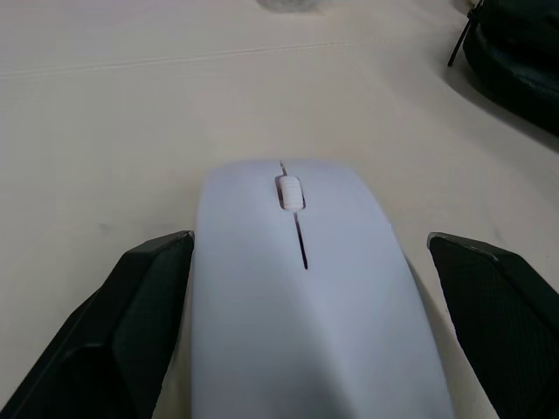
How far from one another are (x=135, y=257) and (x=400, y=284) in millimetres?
63

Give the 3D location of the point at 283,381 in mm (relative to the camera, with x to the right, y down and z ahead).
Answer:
(1, 34, 67)

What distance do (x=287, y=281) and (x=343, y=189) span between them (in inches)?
1.49

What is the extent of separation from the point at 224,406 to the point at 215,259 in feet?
0.108

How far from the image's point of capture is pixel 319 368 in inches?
2.66

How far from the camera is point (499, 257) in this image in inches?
2.85

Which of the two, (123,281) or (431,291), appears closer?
(123,281)

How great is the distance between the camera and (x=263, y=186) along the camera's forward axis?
0.331 feet

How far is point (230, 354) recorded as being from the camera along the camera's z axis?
0.071 m

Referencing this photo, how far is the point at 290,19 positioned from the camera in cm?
24.7

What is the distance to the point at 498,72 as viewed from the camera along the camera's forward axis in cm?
18.0

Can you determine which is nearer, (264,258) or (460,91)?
(264,258)

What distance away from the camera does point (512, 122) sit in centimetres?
18.4

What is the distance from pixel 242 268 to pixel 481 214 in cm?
10.1

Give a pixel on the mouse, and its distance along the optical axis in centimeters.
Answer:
[301,289], 7.8 centimeters

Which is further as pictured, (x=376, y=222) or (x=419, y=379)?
(x=376, y=222)

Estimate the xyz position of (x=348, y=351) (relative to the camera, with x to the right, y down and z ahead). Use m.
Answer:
(0.014, 0.029, 0.070)

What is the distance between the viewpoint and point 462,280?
83 millimetres
